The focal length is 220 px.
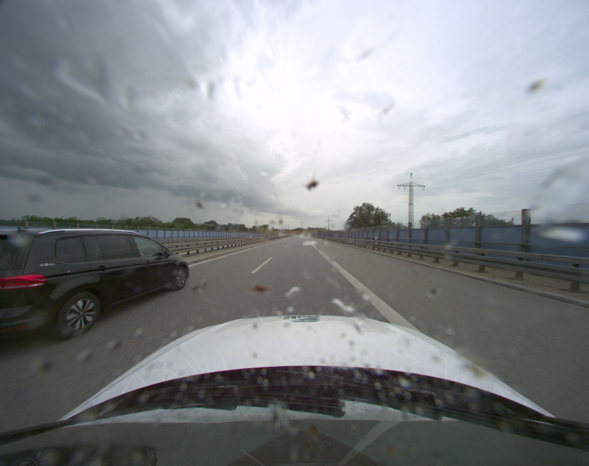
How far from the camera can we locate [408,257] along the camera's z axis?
42.7 feet

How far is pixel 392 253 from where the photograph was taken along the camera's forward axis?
1554 cm

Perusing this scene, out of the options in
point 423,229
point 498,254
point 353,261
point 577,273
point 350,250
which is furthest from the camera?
point 350,250

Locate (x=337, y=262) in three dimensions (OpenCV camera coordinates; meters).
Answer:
(2.11, 1.61, 11.87)

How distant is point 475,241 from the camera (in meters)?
9.60

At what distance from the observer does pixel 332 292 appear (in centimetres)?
578

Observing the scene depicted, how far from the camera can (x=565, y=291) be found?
5.24 metres

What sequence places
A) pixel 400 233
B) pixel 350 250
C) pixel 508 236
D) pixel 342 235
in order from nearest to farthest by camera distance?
pixel 508 236 → pixel 400 233 → pixel 350 250 → pixel 342 235

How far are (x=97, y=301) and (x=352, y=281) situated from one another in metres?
6.06

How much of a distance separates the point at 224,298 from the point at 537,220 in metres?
9.99

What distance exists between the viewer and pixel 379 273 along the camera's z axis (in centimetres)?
836

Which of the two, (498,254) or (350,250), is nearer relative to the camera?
(498,254)

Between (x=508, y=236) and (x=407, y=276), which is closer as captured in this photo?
(x=407, y=276)

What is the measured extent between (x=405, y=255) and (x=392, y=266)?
4834 mm

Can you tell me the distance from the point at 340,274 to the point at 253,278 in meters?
3.11

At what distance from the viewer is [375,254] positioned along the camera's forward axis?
15938 mm

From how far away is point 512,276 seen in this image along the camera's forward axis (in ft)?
22.5

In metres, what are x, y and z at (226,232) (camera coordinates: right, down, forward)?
(-21.50, 0.20, 65.98)

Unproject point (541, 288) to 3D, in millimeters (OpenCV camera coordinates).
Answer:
(6154, 1411, 5577)

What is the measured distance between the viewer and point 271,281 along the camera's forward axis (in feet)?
23.8

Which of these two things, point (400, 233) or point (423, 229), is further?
point (400, 233)

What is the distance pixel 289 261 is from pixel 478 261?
27.1 ft

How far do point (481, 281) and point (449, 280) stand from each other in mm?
951
